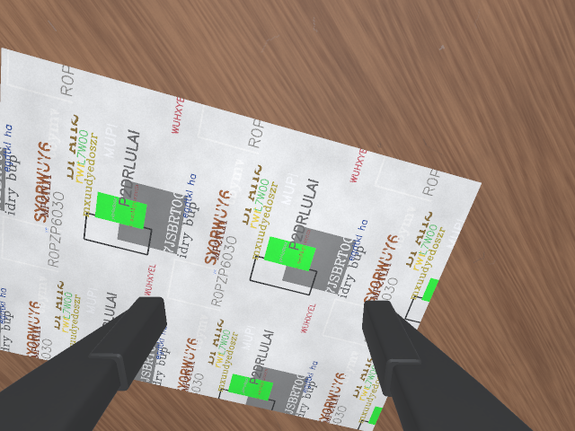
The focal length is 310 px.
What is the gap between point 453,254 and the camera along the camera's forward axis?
8.20 inches

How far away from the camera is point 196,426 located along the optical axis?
249 mm

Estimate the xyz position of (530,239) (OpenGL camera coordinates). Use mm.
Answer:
(161, -16, -205)

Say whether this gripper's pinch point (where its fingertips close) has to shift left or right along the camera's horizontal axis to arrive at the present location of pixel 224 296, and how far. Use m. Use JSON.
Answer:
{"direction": "left", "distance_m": 0.036}

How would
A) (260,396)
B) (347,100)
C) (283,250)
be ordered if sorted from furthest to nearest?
(260,396)
(283,250)
(347,100)

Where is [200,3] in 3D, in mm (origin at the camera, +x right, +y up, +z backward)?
(-48, 117, -171)

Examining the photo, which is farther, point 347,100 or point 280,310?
point 280,310

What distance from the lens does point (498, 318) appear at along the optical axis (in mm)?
221

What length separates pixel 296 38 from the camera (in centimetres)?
17.5

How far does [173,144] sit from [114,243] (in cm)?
8.0

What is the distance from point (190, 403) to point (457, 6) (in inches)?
12.65

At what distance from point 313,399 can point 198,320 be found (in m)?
0.110

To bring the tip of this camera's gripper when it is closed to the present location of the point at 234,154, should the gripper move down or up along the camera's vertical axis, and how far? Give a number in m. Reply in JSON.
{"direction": "up", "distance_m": 0.072}

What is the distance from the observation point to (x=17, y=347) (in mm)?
230

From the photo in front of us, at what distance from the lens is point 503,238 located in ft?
0.673

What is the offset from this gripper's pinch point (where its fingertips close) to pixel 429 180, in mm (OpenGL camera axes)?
(98, 57, -87)

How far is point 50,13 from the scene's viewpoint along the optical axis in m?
0.172

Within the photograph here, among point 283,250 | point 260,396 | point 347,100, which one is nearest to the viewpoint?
point 347,100

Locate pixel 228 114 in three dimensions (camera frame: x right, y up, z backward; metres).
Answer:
(-0.035, 0.061, -0.186)

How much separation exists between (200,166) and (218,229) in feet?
0.139

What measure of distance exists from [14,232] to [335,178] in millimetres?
215

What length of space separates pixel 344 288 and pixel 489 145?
0.129 metres

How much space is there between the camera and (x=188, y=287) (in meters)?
0.216

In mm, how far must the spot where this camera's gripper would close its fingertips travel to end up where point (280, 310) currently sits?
117

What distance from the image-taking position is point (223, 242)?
207 mm

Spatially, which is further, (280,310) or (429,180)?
(280,310)

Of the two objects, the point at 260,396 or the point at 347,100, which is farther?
the point at 260,396
